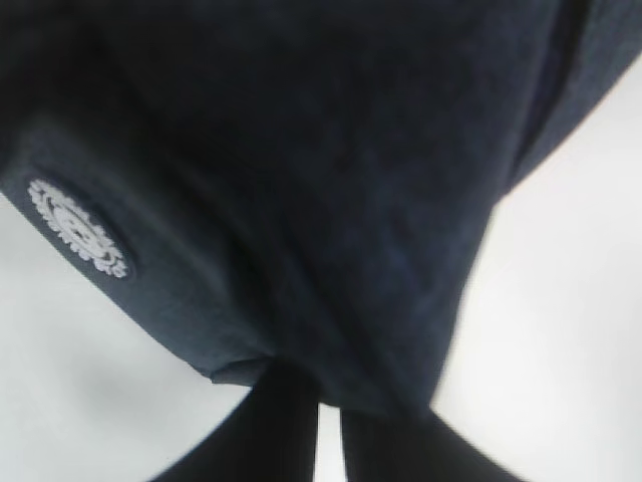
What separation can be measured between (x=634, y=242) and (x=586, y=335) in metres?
0.06

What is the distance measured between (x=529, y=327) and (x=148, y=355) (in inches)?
6.82

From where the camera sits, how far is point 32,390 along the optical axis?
0.590ft

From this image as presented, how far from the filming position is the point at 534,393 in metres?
0.24

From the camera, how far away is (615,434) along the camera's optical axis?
0.25 meters

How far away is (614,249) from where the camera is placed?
0.845ft

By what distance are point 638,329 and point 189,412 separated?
0.23 meters

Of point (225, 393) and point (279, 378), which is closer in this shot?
point (279, 378)

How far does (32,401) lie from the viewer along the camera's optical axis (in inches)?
7.07

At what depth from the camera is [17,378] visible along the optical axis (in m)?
0.18

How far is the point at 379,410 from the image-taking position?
3.14 inches

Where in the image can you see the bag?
[301,180]

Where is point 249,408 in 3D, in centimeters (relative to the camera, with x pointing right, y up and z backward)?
(-1.2, -3.0, -8.1)

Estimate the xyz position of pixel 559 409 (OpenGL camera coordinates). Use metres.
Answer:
(0.114, -0.089, -0.239)

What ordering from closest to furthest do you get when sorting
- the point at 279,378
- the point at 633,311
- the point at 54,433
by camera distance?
the point at 279,378 < the point at 54,433 < the point at 633,311

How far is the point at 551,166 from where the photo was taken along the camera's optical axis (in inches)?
9.93

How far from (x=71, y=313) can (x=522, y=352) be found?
19.8 centimetres

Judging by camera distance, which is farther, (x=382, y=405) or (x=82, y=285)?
(x=82, y=285)
